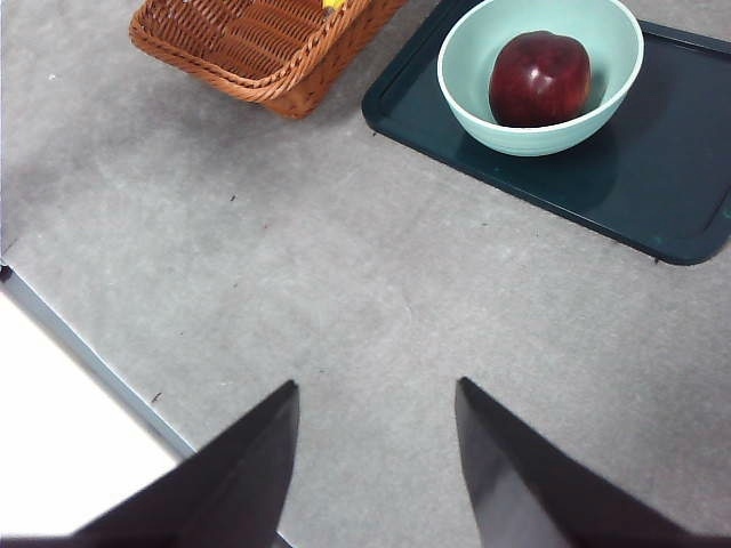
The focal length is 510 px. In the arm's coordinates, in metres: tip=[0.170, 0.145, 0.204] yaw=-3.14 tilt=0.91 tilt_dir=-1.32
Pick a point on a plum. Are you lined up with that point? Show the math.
Plum: pixel (539, 78)
Spot straight below the gripper: (475, 486)
Error right in the picture ≈ 0.064 m
Error up in the picture ≈ 0.218 m
Picture right, in the arm's axes = (cos(yaw), sin(yaw)) = (cos(-3.14), sin(-3.14)) = (-1.000, -0.002)
Picture up, in the arm's axes = (-sin(yaw), cos(yaw)) = (0.002, -1.000)
Move = error right × picture right + error up × picture up = 0.064 × (-1.000, -0.002) + 0.218 × (0.002, -1.000) = (-0.064, -0.218) m
Goal = tip + move = (0.170, 0.145) + (-0.064, -0.218) = (0.106, -0.073) m
Distance to move = √((-0.064)² + (-0.218)²) = 0.227 m
Lined up (within 0.02 m)? 0.227 ≥ 0.02, so no
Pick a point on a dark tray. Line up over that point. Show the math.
Dark tray: pixel (640, 194)
Spot straight below the gripper: (475, 486)
Error right in the picture ≈ 0.115 m
Error up in the picture ≈ 0.165 m
Picture right, in the arm's axes = (cos(yaw), sin(yaw)) = (cos(-3.14), sin(-3.14)) = (-1.000, -0.002)
Picture up, in the arm's axes = (-sin(yaw), cos(yaw)) = (0.002, -1.000)
Move = error right × picture right + error up × picture up = 0.115 × (-1.000, -0.002) + 0.165 × (0.002, -1.000) = (-0.115, -0.165) m
Goal = tip + move = (0.170, 0.145) + (-0.115, -0.165) = (0.055, -0.020) m
Distance to move = √((-0.115)² + (-0.165)²) = 0.201 m
Lined up already (within 0.02 m)? 0.201 ≥ 0.02, so no
